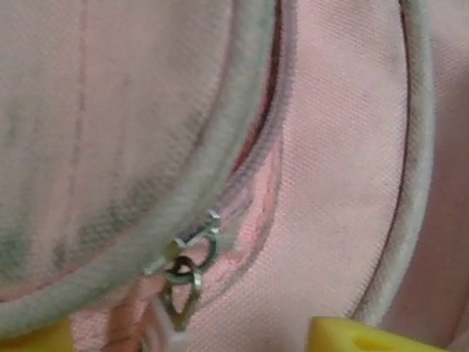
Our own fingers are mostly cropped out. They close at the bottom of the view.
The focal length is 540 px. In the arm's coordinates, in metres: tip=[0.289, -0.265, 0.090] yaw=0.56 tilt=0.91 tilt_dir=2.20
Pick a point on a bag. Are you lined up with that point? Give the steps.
Bag: pixel (314, 76)
Going straight down, the gripper lands at: (189, 343)
Offset right in the image ≈ 0.027 m
Offset up in the image ≈ 0.054 m
Image right, in the arm's axes = (cos(yaw), sin(yaw)) = (cos(0.56), sin(0.56)) = (0.847, 0.531)
Image up, in the arm's axes = (-sin(yaw), cos(yaw)) = (-0.531, 0.847)
Move = offset right * image right + offset up * image up = 0.027 * (0.847, 0.531) + 0.054 * (-0.531, 0.847) = (-0.006, 0.060) m
New position = tip + move = (0.289, -0.265) + (-0.006, 0.060) = (0.283, -0.205) m
Distance to move = sqrt((-0.006)^2 + 0.060^2) = 0.060 m
Lined up (within 0.02 m)? 0.060 >= 0.02, so no
